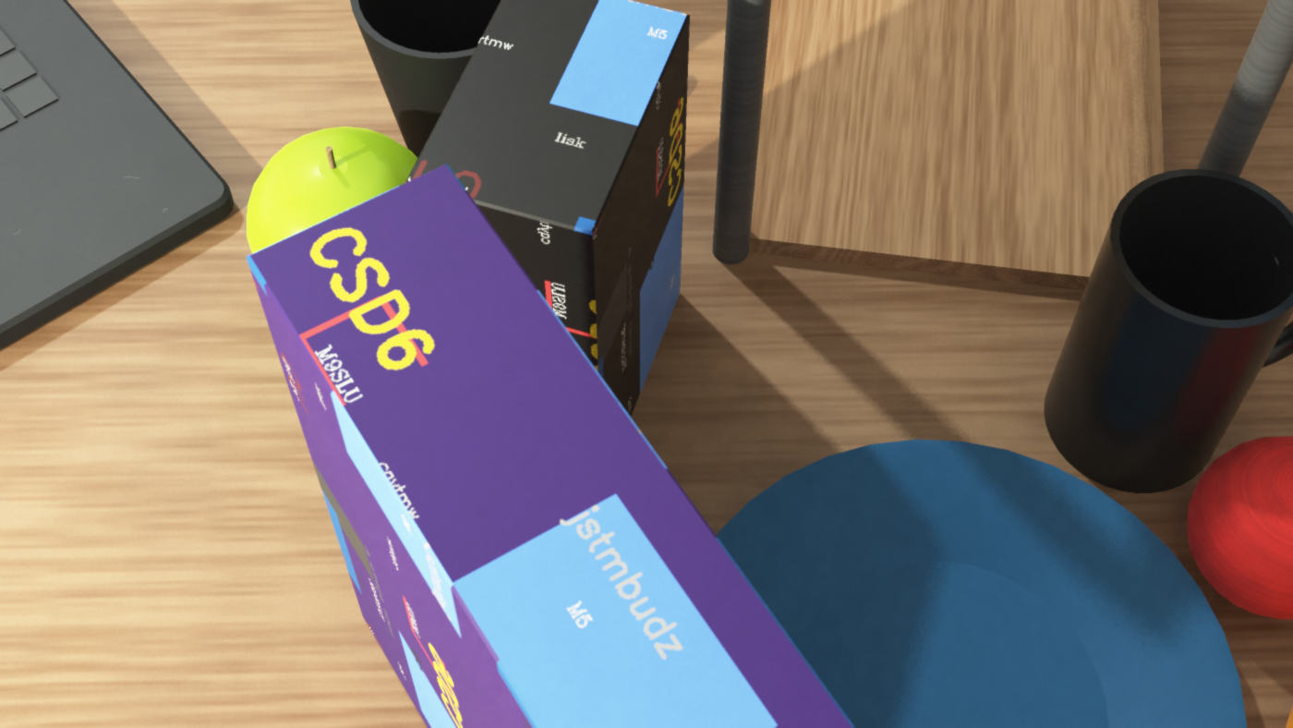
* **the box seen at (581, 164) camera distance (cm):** 51.3
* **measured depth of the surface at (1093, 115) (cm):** 71.7
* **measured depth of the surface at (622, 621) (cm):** 36.7
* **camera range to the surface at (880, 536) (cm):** 60.9
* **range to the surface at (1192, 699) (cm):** 56.9
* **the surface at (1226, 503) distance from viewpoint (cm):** 57.2
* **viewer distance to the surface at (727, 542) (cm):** 59.6
